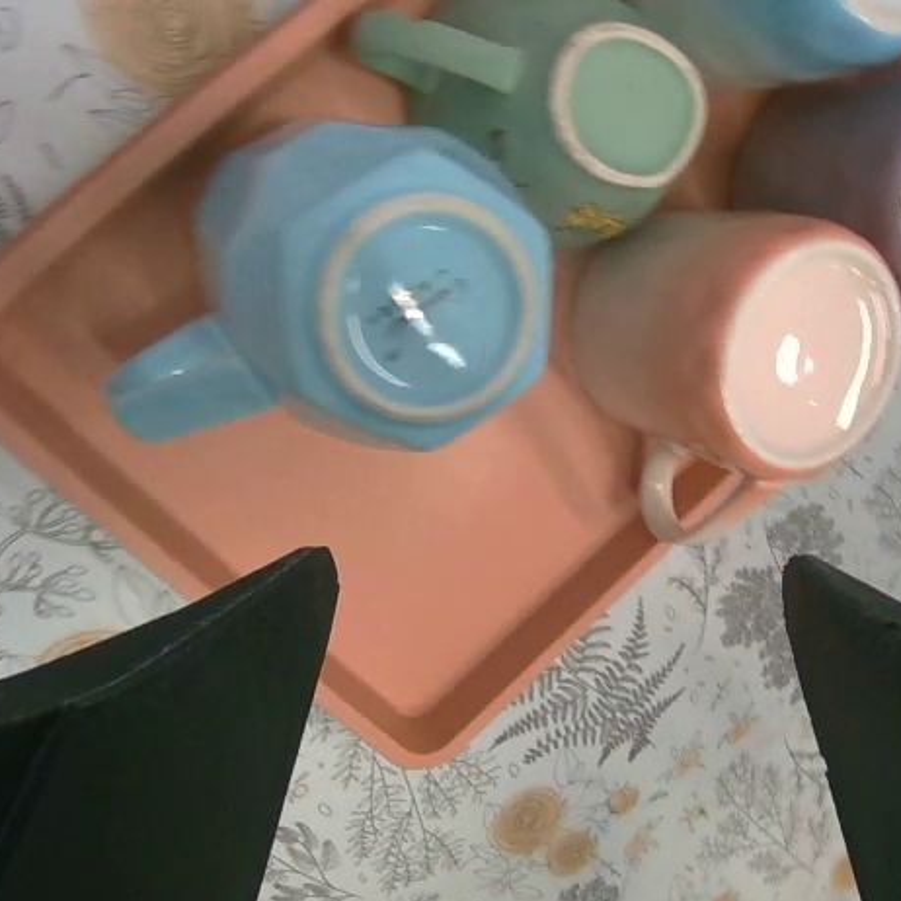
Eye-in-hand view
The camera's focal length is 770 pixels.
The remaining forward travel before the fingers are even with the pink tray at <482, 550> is 9 centimetres.
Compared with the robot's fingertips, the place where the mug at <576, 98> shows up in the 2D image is higher.
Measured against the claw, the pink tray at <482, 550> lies left.
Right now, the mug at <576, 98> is 13 centimetres from the gripper tips.
